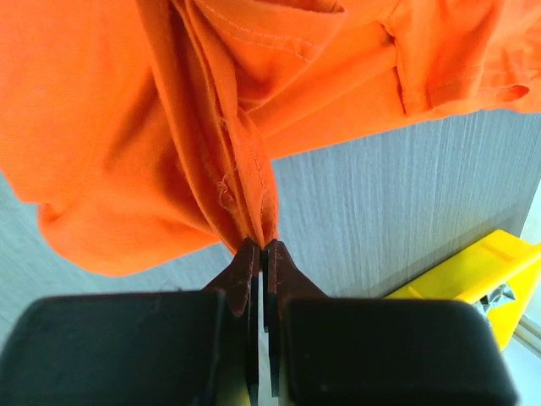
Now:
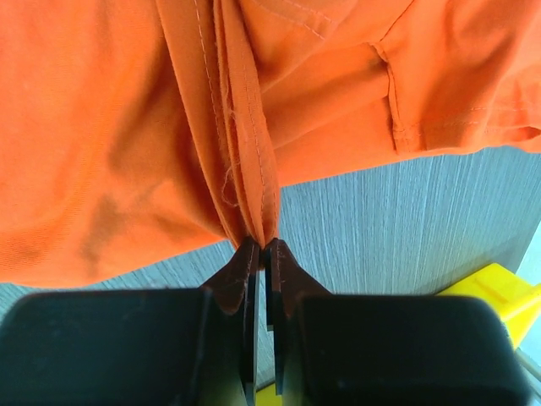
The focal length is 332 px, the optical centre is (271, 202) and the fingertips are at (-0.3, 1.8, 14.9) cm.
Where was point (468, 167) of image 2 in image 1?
[472, 131]
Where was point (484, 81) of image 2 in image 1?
[476, 44]
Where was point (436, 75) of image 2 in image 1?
[436, 43]
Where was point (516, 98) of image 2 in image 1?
[504, 62]
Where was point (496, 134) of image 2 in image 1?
[490, 95]
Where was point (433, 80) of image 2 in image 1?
[433, 48]
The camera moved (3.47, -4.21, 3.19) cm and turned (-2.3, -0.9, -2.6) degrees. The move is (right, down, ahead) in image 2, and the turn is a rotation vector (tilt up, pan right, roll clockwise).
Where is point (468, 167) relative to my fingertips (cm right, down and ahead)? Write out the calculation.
Match in image 1: (472, 131)
Lens distortion: small
With the camera's turn undone = (472, 131) rotated by (2.3, 0.9, 2.6) degrees = (484, 126)
Disparity in y = 126 - 167 = -41 px
Pixels from centre = 126 - 202 = -76 px
Depth = (focal length · move down - pixels from centre · move ahead) / disparity = (332 · (-4.21) - (-76) · 3.19) / (-41) = (-1397.72 - (-242.44)) / (-41) = -1155.28 / (-41) = 28.2 cm
Right of the camera ≈ 16.9 cm
Down from the camera ≈ -3.0 cm
Offset = (right, down, depth) - fingertips = (16.9, -3.0, 28.2) - (-0.3, 1.8, 14.9) = (17.2, -4.8, 13.3) cm
Would closing now pinch that exact spot? no
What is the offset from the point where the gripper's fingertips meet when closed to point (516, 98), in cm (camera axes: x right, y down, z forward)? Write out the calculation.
Match in image 1: (504, 62)
Lens distortion: small
With the camera's turn undone = (504, 62) rotated by (2.3, 0.9, 2.6) degrees = (523, 56)
Disparity in y = 56 - 98 = -42 px
Pixels from centre = 56 - 202 = -146 px
Depth = (focal length · move down - pixels from centre · move ahead) / disparity = (332 · (-4.21) - (-146) · 3.19) / (-42) = (-1397.72 - (-465.74)) / (-42) = -931.98 / (-42) = 22.2 cm
Right of the camera ≈ 16.6 cm
Down from the camera ≈ -7.1 cm
Offset = (right, down, depth) - fingertips = (16.6, -7.1, 22.2) - (-0.3, 1.8, 14.9) = (16.9, -8.9, 7.3) cm
Would closing now pinch that exact spot? no
